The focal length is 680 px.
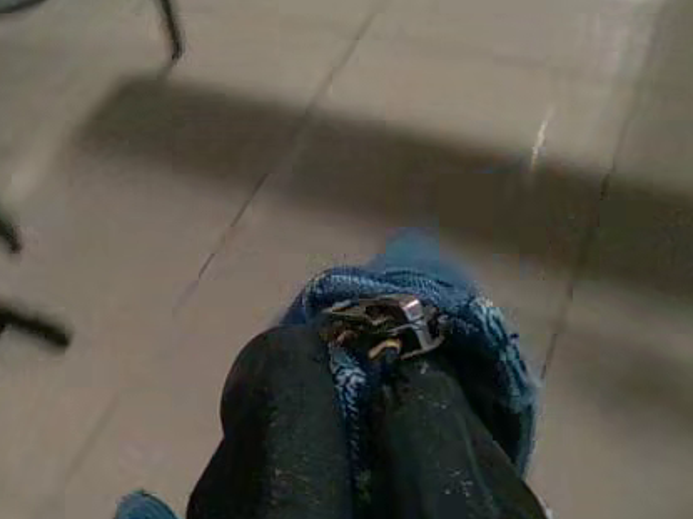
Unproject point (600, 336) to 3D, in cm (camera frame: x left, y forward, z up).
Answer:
(-33.6, 93.1, -10.4)

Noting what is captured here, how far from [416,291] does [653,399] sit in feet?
2.937

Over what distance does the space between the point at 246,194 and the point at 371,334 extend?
105.2cm

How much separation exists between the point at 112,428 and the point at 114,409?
2.7 cm

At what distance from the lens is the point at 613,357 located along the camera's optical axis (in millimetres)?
915

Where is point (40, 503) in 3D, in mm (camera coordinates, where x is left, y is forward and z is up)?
(405, 837, -323)

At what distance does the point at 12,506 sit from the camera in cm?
83.5

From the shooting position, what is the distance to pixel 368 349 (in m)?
0.078

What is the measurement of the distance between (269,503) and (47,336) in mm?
1010

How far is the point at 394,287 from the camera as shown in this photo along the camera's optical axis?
0.095m

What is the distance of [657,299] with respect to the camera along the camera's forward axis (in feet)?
3.134

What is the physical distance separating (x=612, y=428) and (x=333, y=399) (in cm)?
88.7

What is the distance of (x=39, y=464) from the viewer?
0.865 m

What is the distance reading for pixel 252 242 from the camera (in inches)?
41.34

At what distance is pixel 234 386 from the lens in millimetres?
76

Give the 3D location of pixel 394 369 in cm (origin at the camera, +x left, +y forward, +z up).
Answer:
(-0.5, 7.6, -1.2)

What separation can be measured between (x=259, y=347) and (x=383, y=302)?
1.7 centimetres

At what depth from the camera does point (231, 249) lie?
1.047m
